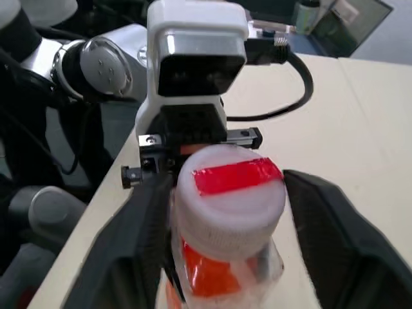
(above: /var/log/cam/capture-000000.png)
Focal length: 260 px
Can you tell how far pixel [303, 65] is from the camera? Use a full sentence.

The camera sees pixel [303, 65] at a depth of 15.9 cm.

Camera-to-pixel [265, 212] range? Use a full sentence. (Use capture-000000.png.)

The z-distance from the camera to pixel [265, 212] is 9.2 cm.

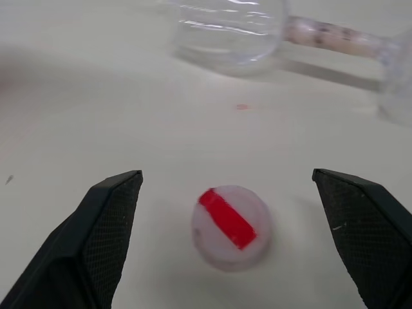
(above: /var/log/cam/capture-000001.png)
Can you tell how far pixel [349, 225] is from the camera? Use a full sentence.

The camera is separated from pixel [349, 225] by 7.8 cm.

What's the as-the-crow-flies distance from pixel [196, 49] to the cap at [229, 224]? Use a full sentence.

The direct distance between pixel [196, 49] and the cap at [229, 224] works out to 16.9 cm.

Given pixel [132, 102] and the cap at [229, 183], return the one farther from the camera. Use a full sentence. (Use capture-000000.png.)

Of pixel [132, 102] and the cap at [229, 183], the one farther from the camera is pixel [132, 102].

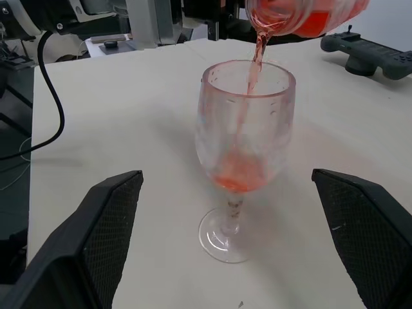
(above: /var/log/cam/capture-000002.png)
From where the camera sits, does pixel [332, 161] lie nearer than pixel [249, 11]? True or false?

False.

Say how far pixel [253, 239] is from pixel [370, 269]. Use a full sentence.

Pixel [253, 239] and pixel [370, 269] are 20.0 cm apart.

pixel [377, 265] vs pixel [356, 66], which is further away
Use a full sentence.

Of the two, pixel [377, 265] and pixel [356, 66], the farther is pixel [356, 66].

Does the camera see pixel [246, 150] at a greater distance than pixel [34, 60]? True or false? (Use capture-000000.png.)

False.

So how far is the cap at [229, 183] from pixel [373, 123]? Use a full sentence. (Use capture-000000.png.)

Taking depth into account, the cap at [229, 183] and pixel [373, 123] are 46.2 cm apart.

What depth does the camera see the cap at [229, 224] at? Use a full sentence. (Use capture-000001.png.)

As far as I can tell, the cap at [229, 224] is 11.5 cm from the camera.

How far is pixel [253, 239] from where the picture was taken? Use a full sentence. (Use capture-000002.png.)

The estimated depth of pixel [253, 239] from the camera is 26.1 cm.

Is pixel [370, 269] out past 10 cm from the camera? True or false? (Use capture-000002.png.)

False.

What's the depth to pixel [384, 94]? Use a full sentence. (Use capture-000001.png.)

The camera's distance to pixel [384, 94] comes out to 18.1 cm.

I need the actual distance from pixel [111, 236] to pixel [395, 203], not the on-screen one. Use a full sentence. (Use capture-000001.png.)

The segment joining pixel [111, 236] and pixel [395, 203] has a length of 7.9 cm.

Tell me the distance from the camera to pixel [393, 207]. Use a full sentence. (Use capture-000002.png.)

Along the camera's viewing axis, pixel [393, 207] is 6.8 cm out.

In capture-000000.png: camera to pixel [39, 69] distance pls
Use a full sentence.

The distance between the lens and pixel [39, 69] is 28.9 cm.

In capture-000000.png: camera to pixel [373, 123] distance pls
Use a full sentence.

Relative to the camera, pixel [373, 123] sits at a depth of 44.5 cm.

